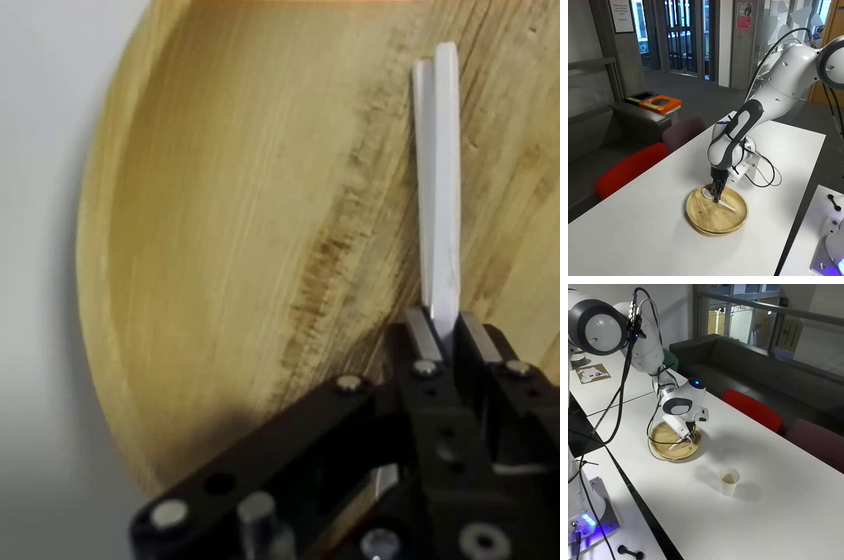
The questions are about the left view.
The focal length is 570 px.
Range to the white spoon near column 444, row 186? 165 millimetres
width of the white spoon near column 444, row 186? 12 millimetres
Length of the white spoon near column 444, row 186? 83 millimetres
